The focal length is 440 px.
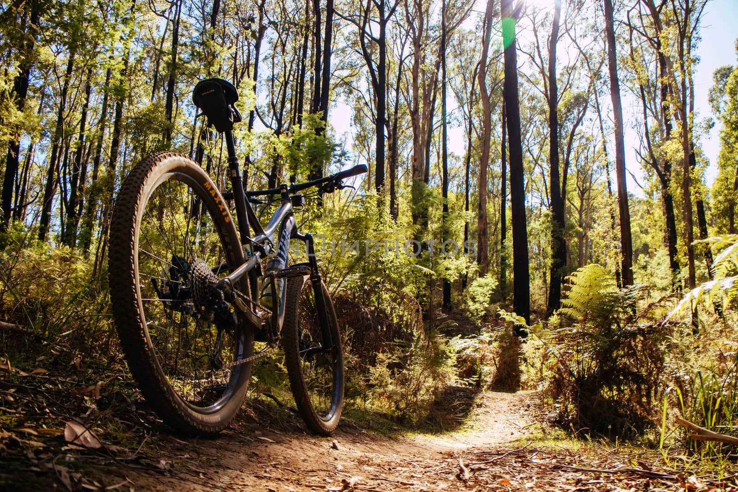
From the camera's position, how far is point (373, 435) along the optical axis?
3.46 meters

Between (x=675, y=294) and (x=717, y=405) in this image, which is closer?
(x=717, y=405)

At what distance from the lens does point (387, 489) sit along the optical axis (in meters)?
1.91

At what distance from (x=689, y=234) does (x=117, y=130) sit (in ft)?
53.8

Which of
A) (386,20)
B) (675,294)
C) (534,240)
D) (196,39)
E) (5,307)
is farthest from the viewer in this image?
(534,240)

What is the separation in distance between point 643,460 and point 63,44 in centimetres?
1094

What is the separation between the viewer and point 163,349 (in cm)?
225

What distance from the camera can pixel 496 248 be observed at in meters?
41.0

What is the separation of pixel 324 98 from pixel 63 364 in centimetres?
1555

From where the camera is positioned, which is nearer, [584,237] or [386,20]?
[386,20]

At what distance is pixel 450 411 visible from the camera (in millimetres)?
5824

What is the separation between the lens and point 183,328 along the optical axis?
2252 mm

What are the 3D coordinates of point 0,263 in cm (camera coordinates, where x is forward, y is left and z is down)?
(283, 237, 11)

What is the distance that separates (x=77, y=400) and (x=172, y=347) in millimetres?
607

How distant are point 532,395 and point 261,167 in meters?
13.0

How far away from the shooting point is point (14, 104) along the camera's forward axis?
8.85 metres

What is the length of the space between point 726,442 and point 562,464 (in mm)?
800

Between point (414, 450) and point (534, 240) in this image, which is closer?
point (414, 450)

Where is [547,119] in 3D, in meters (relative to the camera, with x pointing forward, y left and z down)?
(33.50, -13.58, -9.60)

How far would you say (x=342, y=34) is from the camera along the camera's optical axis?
86.2 ft

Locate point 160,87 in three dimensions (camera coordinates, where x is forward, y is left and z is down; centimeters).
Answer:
(2559, 1209, -921)

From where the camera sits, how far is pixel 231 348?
2.64m

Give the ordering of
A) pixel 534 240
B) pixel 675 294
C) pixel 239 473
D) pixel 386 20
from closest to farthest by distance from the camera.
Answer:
pixel 239 473, pixel 675 294, pixel 386 20, pixel 534 240
